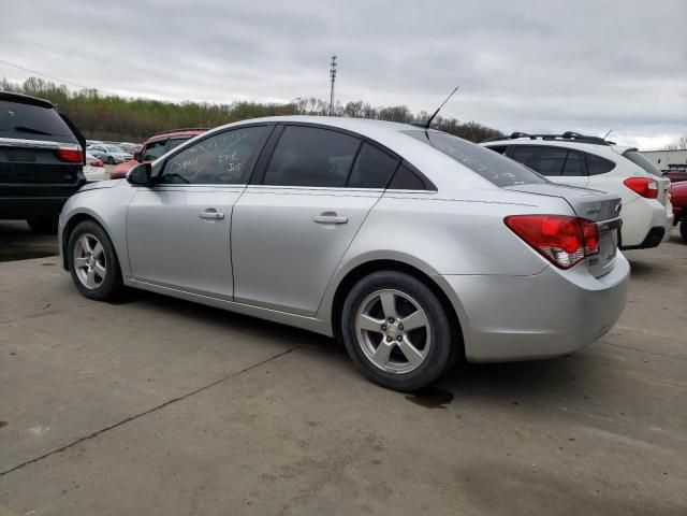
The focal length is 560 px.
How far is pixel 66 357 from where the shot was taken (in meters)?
3.45

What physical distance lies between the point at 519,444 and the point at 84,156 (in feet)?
21.0

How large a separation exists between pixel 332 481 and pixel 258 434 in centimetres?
50

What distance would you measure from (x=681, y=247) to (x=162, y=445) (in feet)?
33.5

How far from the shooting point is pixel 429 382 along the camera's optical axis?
3.01 meters

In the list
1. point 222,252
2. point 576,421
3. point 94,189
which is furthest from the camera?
point 94,189

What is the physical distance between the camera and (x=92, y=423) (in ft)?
8.77

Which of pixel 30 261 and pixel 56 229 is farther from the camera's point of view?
pixel 56 229

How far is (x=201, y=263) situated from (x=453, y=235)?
1.89m

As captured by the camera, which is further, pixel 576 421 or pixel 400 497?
pixel 576 421

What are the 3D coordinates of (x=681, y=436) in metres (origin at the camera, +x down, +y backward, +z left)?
(0.89, -2.78, -1.68)

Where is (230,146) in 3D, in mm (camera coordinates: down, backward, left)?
(-788, -3979, 803)

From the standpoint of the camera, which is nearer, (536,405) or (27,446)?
(27,446)

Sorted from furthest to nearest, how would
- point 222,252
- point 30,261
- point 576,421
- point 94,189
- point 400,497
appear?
point 30,261, point 94,189, point 222,252, point 576,421, point 400,497

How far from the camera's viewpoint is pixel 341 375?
11.1 ft

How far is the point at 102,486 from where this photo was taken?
220cm

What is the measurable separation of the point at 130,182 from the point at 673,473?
12.8ft

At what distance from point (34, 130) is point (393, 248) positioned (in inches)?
210

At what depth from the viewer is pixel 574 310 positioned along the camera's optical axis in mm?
2750

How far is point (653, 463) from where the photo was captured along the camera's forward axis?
2.53m

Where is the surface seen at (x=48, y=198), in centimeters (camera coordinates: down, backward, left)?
(-69, -653, 343)

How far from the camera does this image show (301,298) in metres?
3.47

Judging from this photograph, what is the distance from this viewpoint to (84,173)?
297 inches
